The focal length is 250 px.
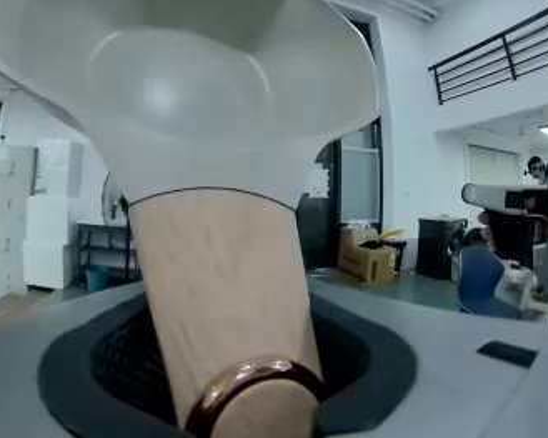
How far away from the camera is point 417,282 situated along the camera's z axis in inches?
144.43

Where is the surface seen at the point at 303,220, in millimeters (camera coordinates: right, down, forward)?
(493, 33, 4250)

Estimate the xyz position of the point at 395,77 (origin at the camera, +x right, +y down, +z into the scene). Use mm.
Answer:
(2536, -2645, 4367)

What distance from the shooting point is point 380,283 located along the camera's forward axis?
11.992 feet

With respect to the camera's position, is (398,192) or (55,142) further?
(398,192)

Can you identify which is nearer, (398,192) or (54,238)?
(54,238)

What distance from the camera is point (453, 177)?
202.76 inches

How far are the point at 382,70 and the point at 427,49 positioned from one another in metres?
1.69

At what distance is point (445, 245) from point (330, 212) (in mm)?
1877

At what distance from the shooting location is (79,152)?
2495 mm

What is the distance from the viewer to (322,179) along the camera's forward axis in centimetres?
428.5

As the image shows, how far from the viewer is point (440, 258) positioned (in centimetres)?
371.3

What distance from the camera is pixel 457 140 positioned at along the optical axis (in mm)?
5154

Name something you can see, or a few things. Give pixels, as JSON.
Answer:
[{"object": "pan bowl", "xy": [174, 84]}]

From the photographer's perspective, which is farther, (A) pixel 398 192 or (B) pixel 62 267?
(A) pixel 398 192

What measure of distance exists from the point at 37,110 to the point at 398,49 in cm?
664.2

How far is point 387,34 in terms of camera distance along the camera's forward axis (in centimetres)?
423.3

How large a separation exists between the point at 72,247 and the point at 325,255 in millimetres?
3827
